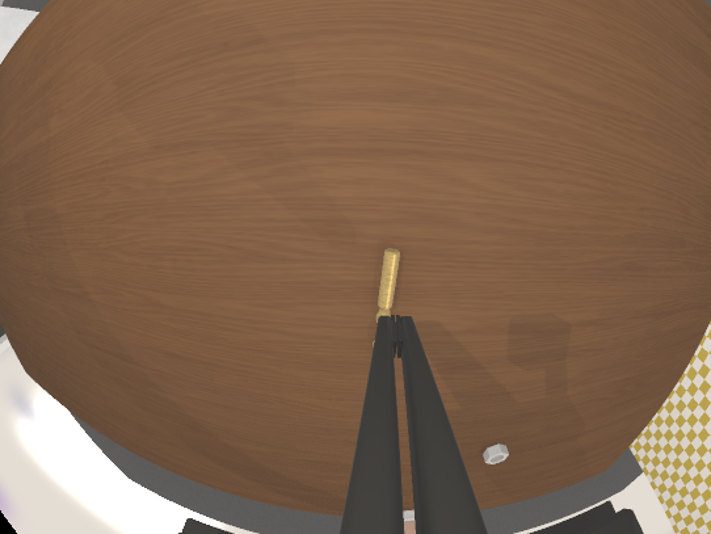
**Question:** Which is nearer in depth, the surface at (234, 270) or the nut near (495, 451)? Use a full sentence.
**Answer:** In this photo, of the surface at (234, 270) and the nut near (495, 451), the one closer to the camera is the surface at (234, 270).

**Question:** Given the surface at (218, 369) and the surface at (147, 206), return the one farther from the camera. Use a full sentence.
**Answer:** Of the surface at (218, 369) and the surface at (147, 206), the one sitting further away is the surface at (218, 369).

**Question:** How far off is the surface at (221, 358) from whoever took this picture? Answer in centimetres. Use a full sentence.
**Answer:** Measured from the camera, the surface at (221, 358) is 22.8 cm away.

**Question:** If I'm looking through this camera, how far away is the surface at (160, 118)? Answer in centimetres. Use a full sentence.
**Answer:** The surface at (160, 118) lies at roughly 15.1 cm from the camera.

